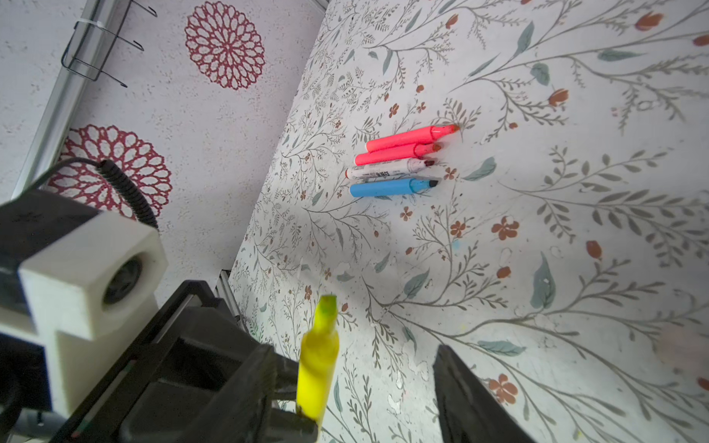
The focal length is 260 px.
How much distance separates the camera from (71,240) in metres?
0.08

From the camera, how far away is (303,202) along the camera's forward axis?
0.43 metres

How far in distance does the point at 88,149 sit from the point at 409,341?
0.68 meters

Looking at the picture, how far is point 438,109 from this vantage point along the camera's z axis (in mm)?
260

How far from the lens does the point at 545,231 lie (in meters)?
0.17

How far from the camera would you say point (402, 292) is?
9.29 inches

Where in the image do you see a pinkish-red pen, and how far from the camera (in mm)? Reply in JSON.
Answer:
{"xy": [411, 134], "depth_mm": 262}

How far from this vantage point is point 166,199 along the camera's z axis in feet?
1.94

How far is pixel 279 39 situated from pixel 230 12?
118mm

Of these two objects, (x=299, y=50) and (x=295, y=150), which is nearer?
(x=295, y=150)

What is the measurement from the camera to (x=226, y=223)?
67.3cm

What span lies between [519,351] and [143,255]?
20.6 centimetres

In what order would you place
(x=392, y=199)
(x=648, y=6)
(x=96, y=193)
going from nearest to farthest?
(x=648, y=6) < (x=392, y=199) < (x=96, y=193)

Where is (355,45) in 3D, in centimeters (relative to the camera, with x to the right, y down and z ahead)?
(0.2, -29.6, 44.9)

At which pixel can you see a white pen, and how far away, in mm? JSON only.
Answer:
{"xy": [383, 170], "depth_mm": 279}

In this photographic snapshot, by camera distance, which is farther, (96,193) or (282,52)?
(282,52)

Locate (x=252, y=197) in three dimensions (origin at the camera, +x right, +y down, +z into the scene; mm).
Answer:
(-277, -64, 697)

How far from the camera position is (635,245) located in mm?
133

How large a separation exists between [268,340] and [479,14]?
18.55 inches
